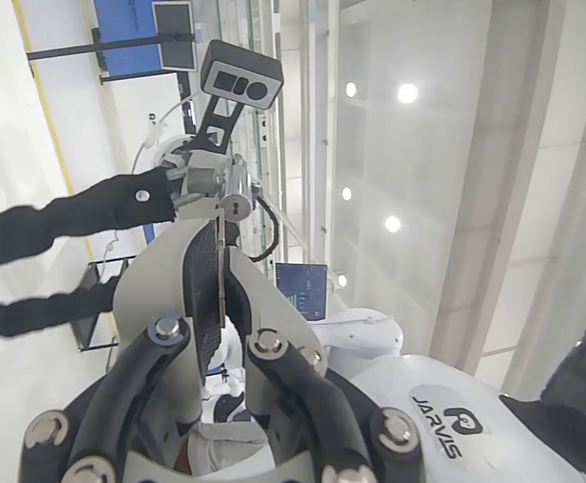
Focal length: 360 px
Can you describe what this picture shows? A robot gripper with its jaws close together is seen in a bright indoor space, with black-sleeved cables on the left, a white robot body marked JARVIS at the lower right, and ceiling lights beyond.
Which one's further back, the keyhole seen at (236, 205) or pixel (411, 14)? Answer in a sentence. Pixel (411, 14) is more distant.
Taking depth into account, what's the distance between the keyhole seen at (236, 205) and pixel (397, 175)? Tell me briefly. Roughly 16 feet in a straight line.
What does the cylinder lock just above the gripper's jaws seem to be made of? It seems to be made of shiny, silver-coloured metal.
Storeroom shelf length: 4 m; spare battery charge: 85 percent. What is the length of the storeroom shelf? 4 m
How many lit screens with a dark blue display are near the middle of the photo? There is one dark blue screen near the middle.
